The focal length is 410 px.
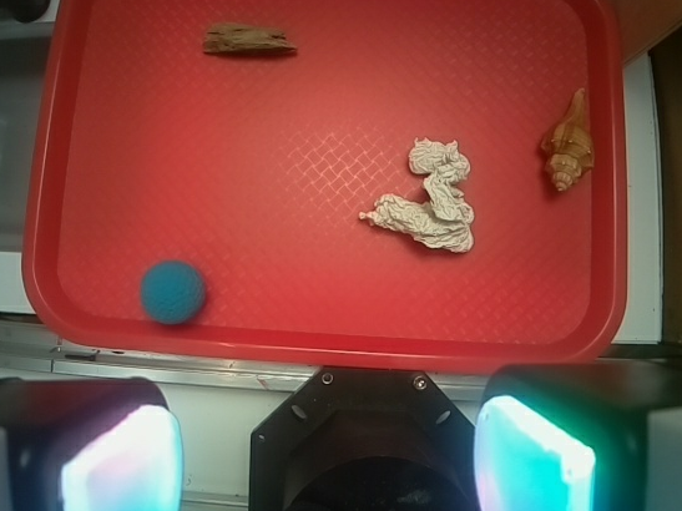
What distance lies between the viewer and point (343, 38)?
1.053 ft

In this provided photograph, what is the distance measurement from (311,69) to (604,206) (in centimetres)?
24.7

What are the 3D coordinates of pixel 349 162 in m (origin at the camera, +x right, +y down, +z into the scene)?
(0.007, -0.071, 0.315)

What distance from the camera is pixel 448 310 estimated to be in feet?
1.019

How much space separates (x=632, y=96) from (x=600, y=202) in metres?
0.109

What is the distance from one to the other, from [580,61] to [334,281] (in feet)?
0.872

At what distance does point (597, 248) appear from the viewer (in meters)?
0.313

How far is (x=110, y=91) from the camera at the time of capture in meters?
0.312

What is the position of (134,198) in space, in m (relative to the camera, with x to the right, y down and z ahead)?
(-0.161, -0.044, 0.308)

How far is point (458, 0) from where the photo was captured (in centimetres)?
32.6

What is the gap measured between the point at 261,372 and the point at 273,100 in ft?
0.690

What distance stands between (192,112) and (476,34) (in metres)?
0.235

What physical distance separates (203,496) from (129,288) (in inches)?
6.71

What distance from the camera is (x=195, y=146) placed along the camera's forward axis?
0.312m

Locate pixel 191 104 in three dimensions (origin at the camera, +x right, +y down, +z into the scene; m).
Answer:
(-0.118, -0.120, 0.314)

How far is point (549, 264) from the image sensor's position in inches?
12.41

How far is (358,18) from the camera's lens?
0.322 m

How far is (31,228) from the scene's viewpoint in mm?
288
